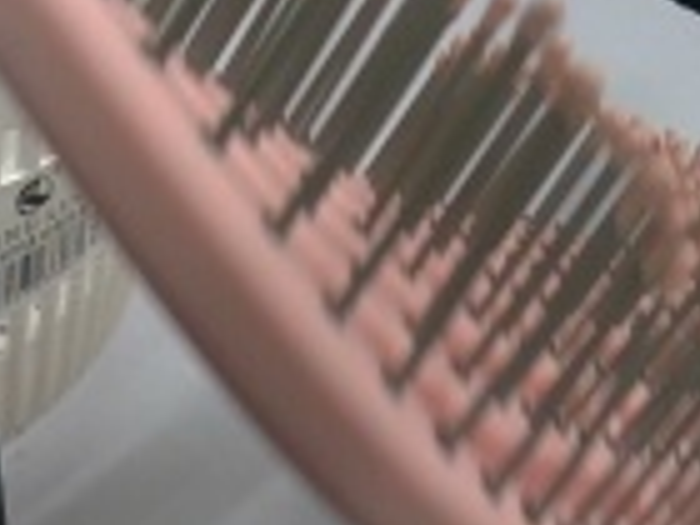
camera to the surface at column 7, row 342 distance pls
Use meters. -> 0.203 m
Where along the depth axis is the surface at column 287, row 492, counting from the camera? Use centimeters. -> 23.8 cm
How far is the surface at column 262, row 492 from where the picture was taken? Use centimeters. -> 23.7 cm
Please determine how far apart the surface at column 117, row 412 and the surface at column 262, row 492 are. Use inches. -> 1.5 in
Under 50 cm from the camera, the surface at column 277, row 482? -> yes
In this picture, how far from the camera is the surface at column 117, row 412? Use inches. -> 9.6 in
